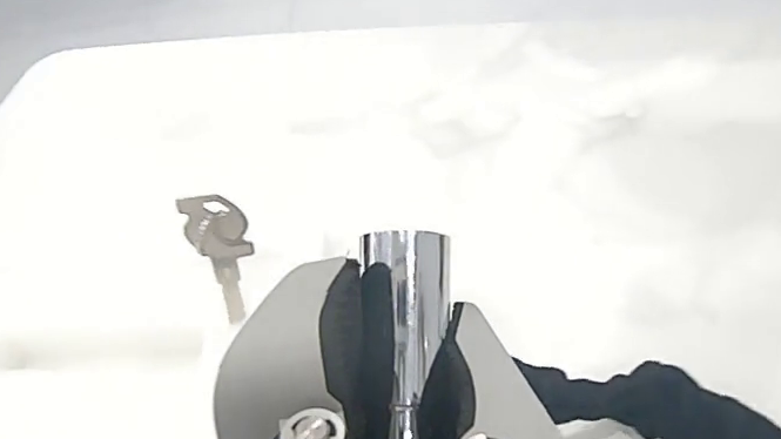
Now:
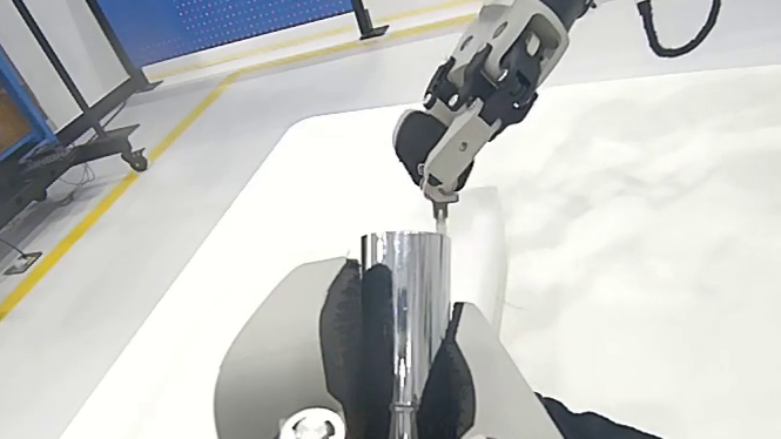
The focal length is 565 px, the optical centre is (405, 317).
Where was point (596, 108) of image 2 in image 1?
[460, 62]
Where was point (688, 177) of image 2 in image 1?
[584, 179]
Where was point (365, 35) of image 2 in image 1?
out of view
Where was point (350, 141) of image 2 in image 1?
[121, 91]
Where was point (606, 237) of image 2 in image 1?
[484, 275]
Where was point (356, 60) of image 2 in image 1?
out of view
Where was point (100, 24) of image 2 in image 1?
out of view
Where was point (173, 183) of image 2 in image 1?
out of view
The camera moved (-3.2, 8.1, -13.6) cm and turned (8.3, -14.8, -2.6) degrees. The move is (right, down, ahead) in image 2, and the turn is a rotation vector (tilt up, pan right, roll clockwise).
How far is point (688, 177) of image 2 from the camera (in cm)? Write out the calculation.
Match in image 1: (584, 179)
Lens distortion: small
With the camera's turn undone = (584, 179) rotated by (-8.3, 14.8, 2.6) degrees = (761, 264)
Parallax in y = 264 - 177 = 87 px
Pixels from centre = 264 - 317 = -53 px
Depth = (focal length * move down - pixels from centre * move ahead) / parallax = (565 * 8.1 - (-53) * (-13.6)) / 87 = (4576.5 - 720.8) / 87 = 3855.7 / 87 = 44.3 cm
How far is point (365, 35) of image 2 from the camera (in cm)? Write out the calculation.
Match in image 1: out of view, so can't triangulate
Depth by eye: about 296.6 cm
